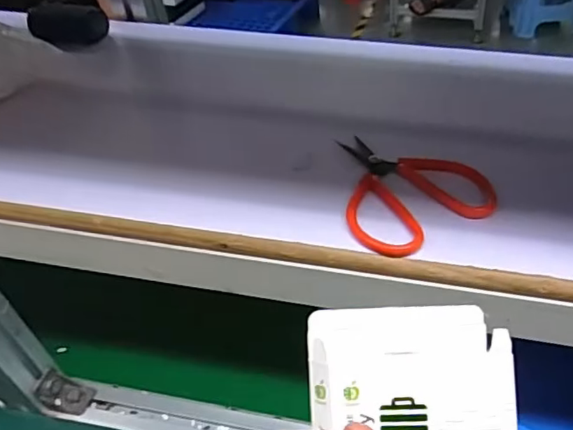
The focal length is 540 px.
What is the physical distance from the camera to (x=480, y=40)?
99.27 inches

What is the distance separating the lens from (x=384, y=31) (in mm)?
2789

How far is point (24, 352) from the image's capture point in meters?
0.511

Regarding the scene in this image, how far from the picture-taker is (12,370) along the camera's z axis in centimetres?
50.4

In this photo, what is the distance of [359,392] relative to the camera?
0.705 feet

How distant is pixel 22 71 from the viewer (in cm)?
50.2

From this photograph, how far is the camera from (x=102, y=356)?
0.608m

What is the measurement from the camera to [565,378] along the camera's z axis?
1.401 ft

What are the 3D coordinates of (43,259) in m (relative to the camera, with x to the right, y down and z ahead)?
(-0.161, 0.034, 0.407)

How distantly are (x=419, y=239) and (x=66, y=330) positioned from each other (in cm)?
41.4

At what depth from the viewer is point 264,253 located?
13.83 inches

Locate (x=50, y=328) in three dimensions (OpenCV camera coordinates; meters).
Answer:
(-0.227, 0.118, 0.582)

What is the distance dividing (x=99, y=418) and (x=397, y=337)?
0.401 m

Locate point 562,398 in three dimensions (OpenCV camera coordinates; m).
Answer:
(0.243, 0.161, 0.425)

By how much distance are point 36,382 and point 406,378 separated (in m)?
0.417
